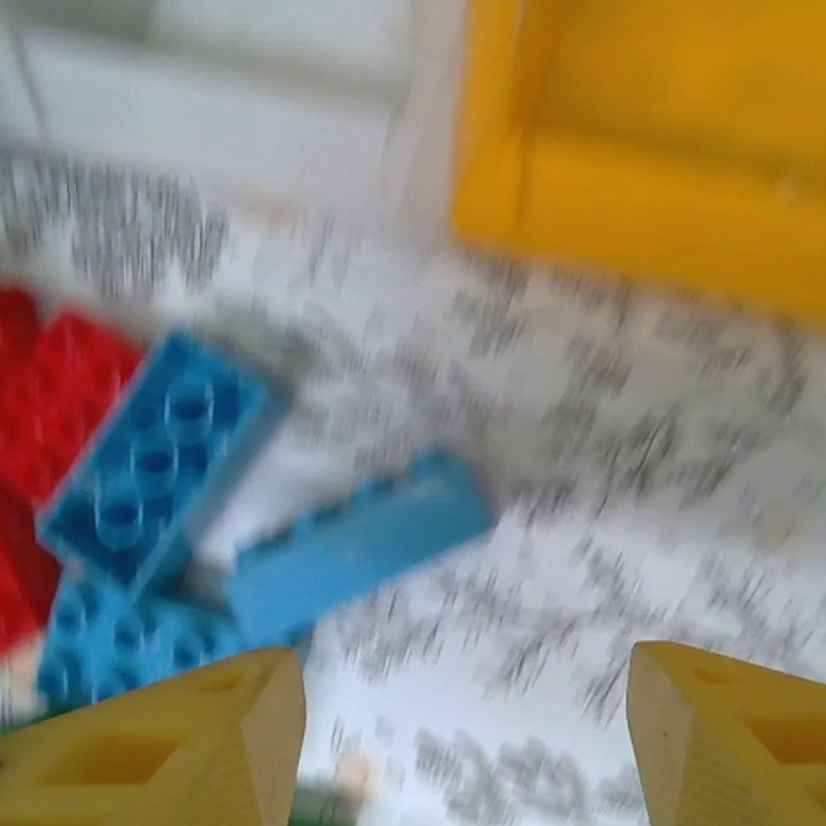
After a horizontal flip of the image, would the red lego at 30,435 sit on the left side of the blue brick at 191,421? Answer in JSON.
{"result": "no"}
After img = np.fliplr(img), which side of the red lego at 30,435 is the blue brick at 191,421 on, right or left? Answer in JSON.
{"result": "left"}
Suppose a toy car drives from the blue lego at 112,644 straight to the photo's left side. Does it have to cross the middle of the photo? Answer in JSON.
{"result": "no"}
